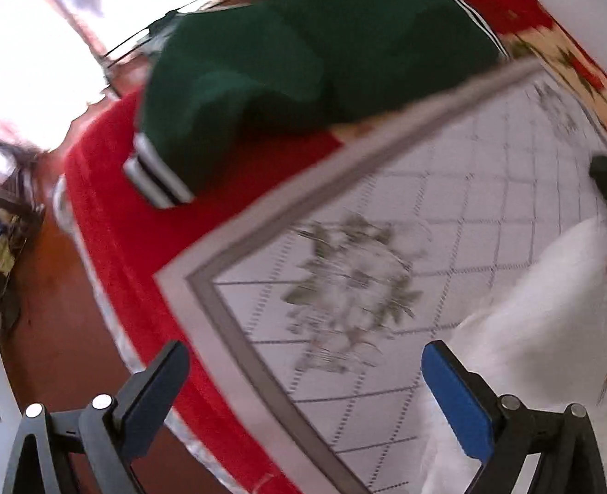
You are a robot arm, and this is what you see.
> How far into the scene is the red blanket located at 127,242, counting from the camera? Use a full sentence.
The red blanket located at 127,242 sits 11.4 inches from the camera.
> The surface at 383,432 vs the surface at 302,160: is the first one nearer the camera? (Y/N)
Y
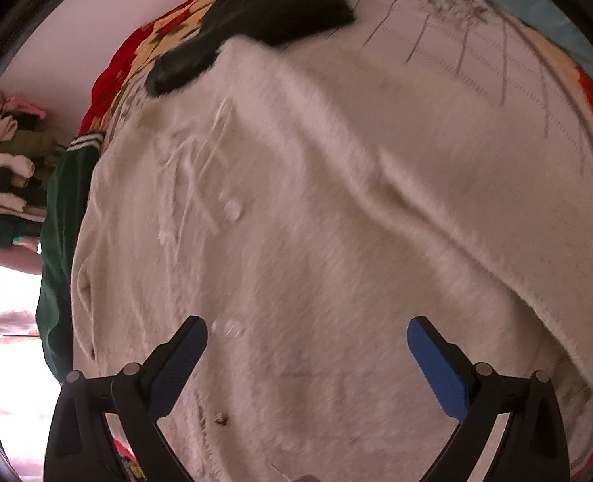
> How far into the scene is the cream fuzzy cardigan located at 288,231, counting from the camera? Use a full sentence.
The cream fuzzy cardigan located at 288,231 sits 7.4 inches from the camera.
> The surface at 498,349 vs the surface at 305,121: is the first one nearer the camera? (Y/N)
Y
